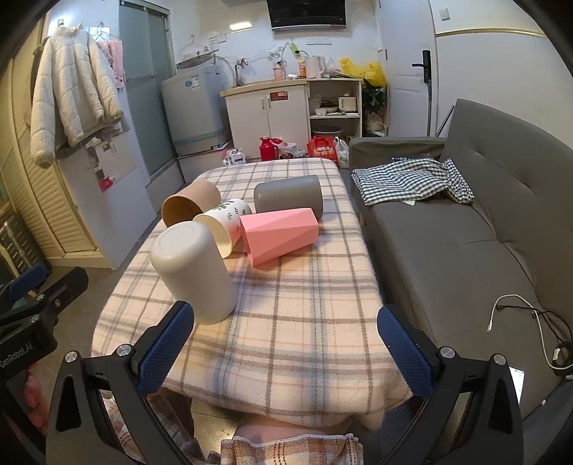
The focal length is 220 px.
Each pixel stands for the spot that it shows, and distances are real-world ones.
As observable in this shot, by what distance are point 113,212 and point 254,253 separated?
4.379 ft

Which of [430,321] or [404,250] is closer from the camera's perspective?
[430,321]

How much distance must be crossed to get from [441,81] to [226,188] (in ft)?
4.624

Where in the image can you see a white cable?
[536, 315]

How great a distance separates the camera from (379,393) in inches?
6.01

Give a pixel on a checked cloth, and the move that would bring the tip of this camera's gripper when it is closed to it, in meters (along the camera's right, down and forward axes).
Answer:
(412,179), offset (0.525, -0.291, 0.664)

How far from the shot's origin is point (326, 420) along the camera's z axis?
14.3cm

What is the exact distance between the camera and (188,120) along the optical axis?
161.8cm

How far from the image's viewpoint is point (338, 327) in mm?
212

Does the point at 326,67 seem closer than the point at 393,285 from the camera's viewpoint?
No

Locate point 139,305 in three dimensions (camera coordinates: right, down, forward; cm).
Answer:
(-20.7, 9.3, 25.2)

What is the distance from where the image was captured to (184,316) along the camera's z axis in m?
0.096

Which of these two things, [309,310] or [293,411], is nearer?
[293,411]

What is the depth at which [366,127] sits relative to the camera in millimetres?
1920

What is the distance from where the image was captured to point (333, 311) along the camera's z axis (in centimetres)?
22.9

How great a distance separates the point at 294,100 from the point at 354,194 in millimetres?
1155

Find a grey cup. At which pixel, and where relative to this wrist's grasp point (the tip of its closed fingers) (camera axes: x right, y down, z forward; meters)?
(288,196), offset (0.002, -0.101, 0.196)

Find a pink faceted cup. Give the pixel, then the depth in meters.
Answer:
(279, 236), 0.272 meters

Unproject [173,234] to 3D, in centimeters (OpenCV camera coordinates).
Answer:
(-11.2, -0.5, 19.9)

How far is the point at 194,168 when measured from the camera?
1.915 meters

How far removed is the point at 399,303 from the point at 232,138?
2039 mm

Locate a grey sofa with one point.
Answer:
(484,229)
